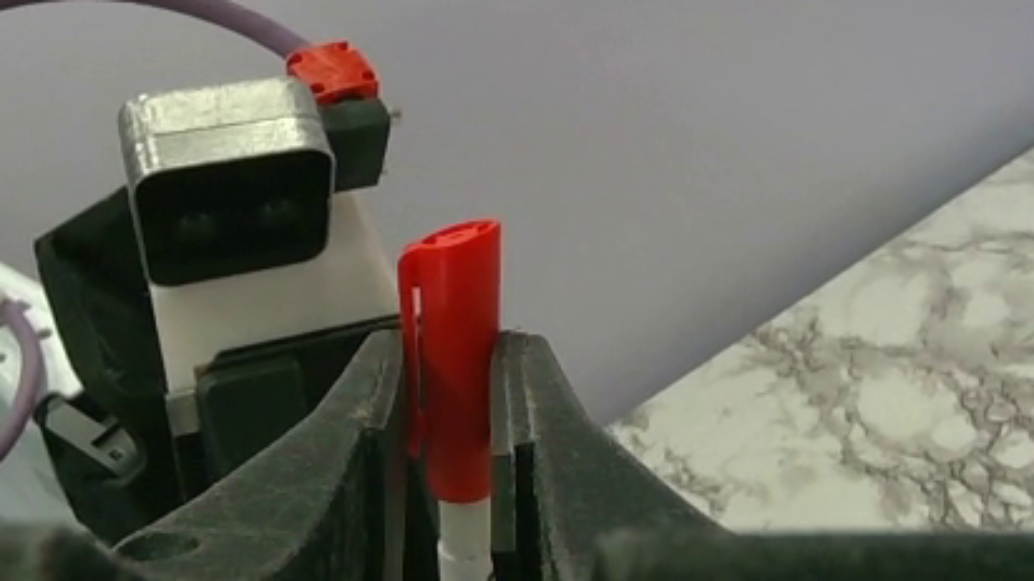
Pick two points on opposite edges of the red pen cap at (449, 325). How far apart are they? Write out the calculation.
True size ≈ 4.1 cm
Endpoints: (449, 227), (449, 501)
Apparent size = 501 - 227 = 274 px
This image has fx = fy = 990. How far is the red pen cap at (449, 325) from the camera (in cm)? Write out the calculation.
Depth = focal length · true size / apparent size = 990 · 4.1 / 274 = 14.8 cm
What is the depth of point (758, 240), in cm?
81.3
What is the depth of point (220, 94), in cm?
20.8
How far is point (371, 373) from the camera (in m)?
0.121
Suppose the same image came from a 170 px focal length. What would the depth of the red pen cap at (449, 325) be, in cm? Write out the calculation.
Depth = focal length · true size / apparent size = 170 · 4.1 / 274 = 2.5 cm
